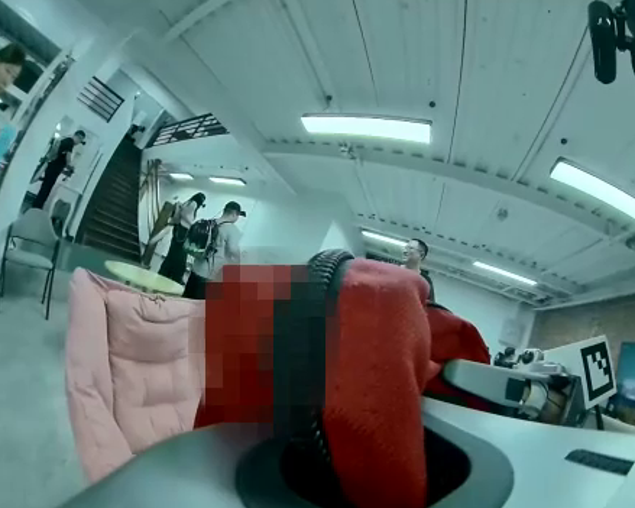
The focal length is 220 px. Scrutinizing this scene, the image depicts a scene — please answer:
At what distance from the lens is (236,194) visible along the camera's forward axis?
5.048 m

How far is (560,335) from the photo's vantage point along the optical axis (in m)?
2.535

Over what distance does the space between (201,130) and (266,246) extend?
3116 mm

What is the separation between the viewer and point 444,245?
12.475 ft

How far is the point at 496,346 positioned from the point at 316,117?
5.686 m

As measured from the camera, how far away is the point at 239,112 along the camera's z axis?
2833 mm

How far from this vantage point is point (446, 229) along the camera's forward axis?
3.488 meters

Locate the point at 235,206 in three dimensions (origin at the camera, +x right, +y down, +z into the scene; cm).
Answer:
(-99.5, -58.1, 266.2)

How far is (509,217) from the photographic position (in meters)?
2.257

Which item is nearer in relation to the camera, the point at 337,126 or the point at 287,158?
the point at 337,126

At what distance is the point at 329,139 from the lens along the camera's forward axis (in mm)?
2774

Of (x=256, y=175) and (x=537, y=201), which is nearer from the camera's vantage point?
(x=537, y=201)

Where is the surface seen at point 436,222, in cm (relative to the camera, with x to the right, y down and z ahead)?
(202.1, -60.9, 344.7)

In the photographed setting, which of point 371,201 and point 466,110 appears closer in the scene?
point 466,110

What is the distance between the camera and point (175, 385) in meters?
0.674

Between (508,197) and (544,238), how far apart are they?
122.2cm

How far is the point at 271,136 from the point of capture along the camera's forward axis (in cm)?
324.1

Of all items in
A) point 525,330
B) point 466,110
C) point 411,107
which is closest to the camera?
point 466,110

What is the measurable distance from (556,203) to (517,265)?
6.998ft

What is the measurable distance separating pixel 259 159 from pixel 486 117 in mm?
3202

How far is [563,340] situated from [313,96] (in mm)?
5872

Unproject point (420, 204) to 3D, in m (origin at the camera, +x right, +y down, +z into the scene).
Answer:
(1.589, -0.825, 3.217)

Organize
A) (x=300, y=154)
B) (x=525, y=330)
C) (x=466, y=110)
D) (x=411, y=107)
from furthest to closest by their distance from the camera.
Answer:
(x=525, y=330) → (x=300, y=154) → (x=411, y=107) → (x=466, y=110)
